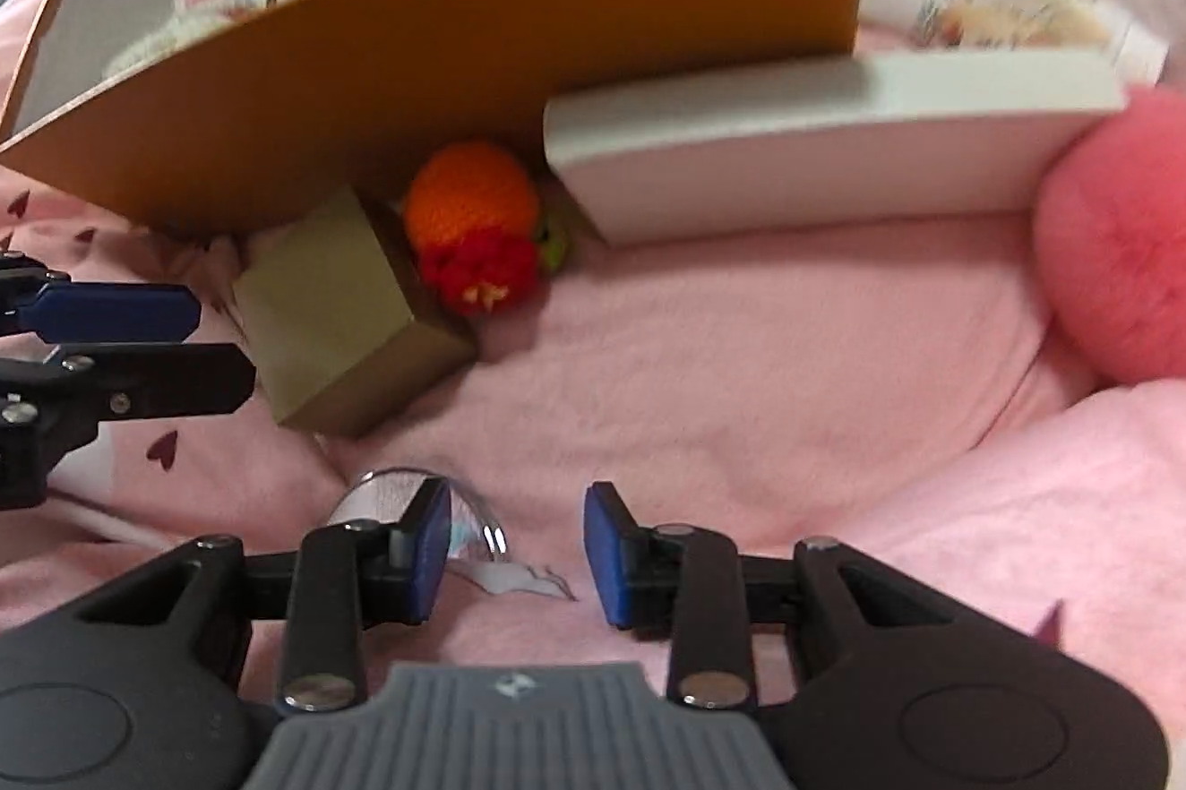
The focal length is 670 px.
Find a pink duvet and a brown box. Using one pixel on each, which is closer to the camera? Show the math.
Pink duvet: at (880, 388), depth ≈ 16.1 cm
Brown box: at (348, 336), depth ≈ 19.6 cm
Comparison: 16.1 < 19.6
Closer: pink duvet
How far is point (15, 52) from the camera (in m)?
0.285
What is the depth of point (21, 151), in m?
0.197
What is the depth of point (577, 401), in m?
0.194
